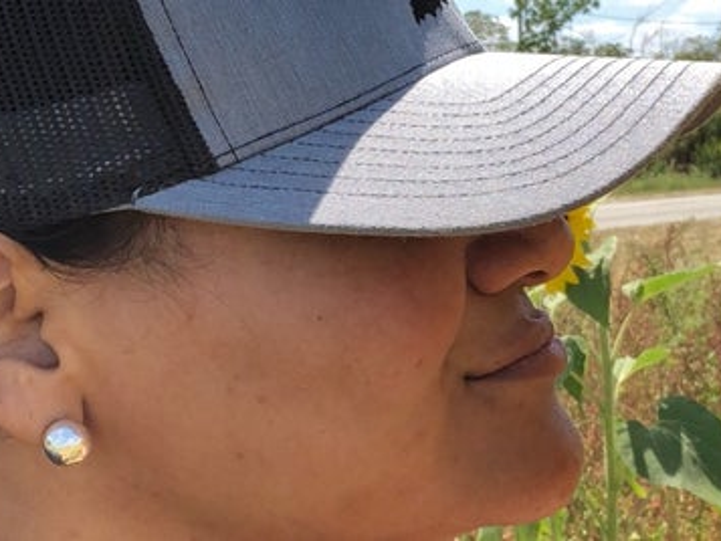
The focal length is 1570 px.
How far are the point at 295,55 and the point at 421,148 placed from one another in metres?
0.10

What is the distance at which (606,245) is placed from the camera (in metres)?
2.36

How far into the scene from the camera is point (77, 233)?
1.01 m

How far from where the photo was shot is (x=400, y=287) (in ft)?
3.29

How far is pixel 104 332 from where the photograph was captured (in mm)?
1019

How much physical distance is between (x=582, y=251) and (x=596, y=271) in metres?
0.05

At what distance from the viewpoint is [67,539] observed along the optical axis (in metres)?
1.08

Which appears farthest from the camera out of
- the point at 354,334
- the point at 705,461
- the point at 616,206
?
the point at 616,206

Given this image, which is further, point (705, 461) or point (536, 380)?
point (705, 461)

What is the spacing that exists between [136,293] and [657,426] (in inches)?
49.2

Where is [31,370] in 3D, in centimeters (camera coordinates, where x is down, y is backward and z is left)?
(6, -103, 21)

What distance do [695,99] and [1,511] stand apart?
1.82 feet

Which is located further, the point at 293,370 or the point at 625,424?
the point at 625,424

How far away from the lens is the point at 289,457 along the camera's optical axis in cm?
102

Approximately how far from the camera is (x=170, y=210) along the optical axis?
3.15ft

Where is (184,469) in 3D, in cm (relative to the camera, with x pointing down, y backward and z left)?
(13, -103, 11)

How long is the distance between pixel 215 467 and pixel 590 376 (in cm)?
303

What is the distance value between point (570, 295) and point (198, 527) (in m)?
1.20

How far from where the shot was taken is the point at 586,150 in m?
1.04

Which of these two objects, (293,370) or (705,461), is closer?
(293,370)

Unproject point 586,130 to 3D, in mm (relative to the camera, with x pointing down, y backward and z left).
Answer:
(-95, -1054, -153)

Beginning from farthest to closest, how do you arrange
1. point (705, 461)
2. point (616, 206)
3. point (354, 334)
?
1. point (616, 206)
2. point (705, 461)
3. point (354, 334)

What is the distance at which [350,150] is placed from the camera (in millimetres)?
1019
